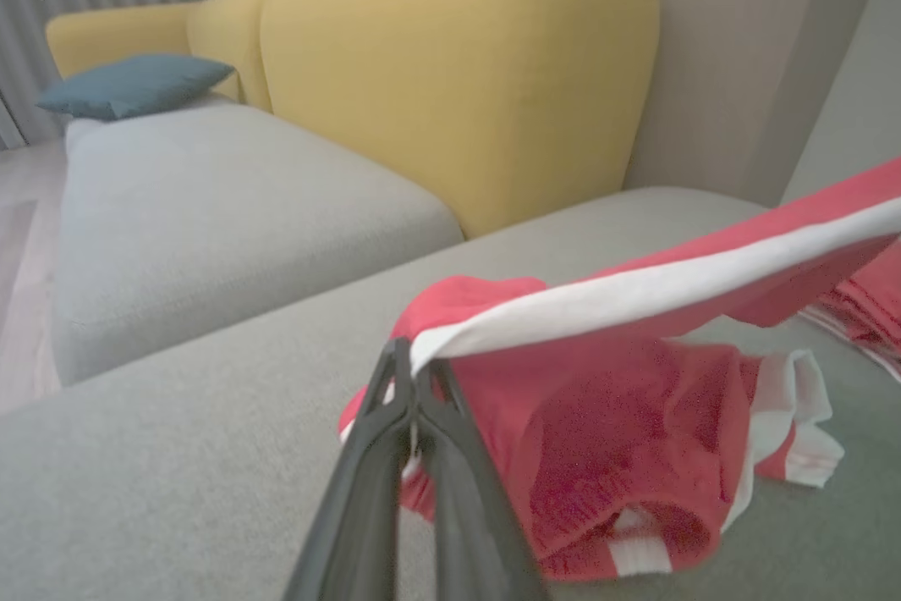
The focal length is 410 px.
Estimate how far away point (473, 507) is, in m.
0.062
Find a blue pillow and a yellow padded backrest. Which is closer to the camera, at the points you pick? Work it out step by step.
Blue pillow: pixel (145, 85), depth ≈ 125.0 cm
Yellow padded backrest: pixel (475, 85), depth ≈ 57.8 cm
Depths: 57.8 < 125.0
Answer: yellow padded backrest
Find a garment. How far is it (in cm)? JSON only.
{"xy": [634, 421], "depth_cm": 20.2}
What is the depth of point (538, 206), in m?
0.640
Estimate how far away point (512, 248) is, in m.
0.436
